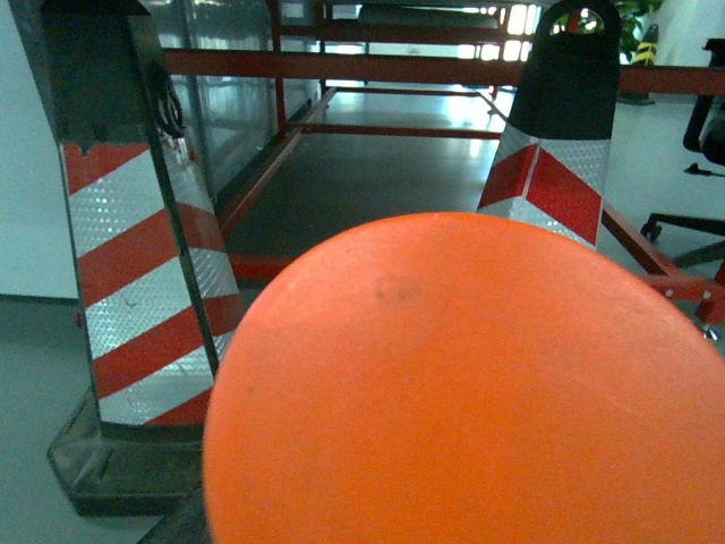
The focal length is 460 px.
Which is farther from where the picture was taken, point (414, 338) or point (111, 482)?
point (111, 482)

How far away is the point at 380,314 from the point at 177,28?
4.525ft

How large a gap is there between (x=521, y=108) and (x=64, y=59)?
517 mm

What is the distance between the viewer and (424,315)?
7.4cm

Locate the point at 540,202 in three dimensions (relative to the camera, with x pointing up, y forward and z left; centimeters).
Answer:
(9.9, 57.1, -21.4)

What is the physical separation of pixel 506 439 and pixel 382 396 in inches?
0.74

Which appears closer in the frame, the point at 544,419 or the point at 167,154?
the point at 544,419

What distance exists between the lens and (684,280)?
99.9 cm

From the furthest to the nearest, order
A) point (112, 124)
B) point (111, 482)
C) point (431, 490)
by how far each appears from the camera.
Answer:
point (111, 482) > point (112, 124) > point (431, 490)

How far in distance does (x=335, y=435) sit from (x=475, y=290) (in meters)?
0.03

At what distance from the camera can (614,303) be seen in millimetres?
76

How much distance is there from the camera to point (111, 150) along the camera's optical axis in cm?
50.3

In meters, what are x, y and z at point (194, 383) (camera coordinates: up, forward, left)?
(-0.145, 0.641, 0.249)

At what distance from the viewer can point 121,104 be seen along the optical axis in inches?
19.10

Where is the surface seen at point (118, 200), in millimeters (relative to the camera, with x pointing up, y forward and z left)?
(94, 526, 292)

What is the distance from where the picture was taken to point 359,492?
0.06 meters

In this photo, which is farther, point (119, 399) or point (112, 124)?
point (119, 399)

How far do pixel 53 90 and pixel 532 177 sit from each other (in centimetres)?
54.1

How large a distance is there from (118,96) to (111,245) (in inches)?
6.80

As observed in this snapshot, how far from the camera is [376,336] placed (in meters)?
0.07

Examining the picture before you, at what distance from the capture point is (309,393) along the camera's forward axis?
2.75 inches

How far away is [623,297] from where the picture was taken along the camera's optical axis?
76 millimetres

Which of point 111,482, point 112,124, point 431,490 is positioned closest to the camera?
point 431,490
